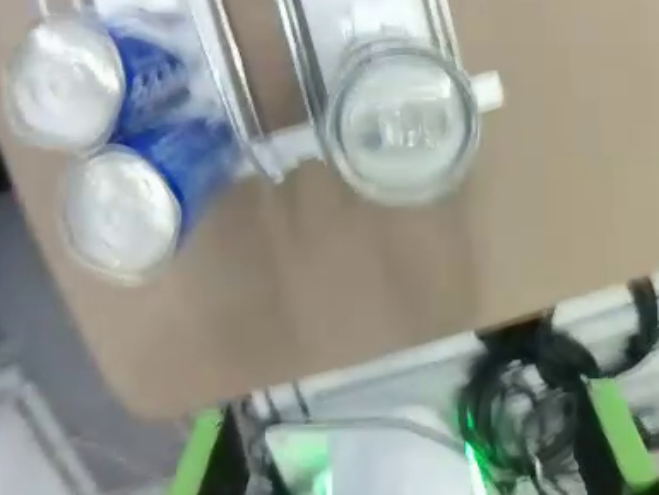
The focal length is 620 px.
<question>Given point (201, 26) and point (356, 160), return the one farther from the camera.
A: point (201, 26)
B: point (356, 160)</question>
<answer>A</answer>
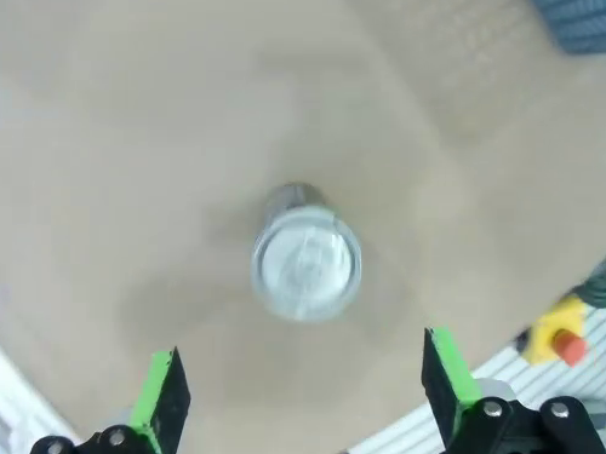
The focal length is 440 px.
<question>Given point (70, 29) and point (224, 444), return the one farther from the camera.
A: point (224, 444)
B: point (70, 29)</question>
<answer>A</answer>
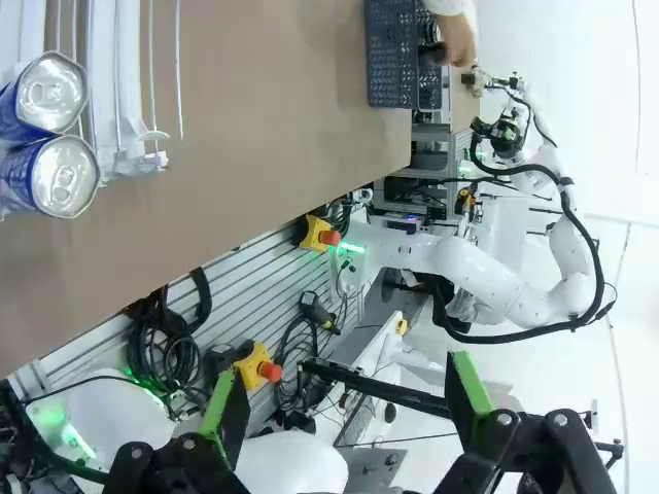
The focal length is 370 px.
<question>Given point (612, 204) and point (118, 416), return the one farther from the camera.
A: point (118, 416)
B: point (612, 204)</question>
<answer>B</answer>
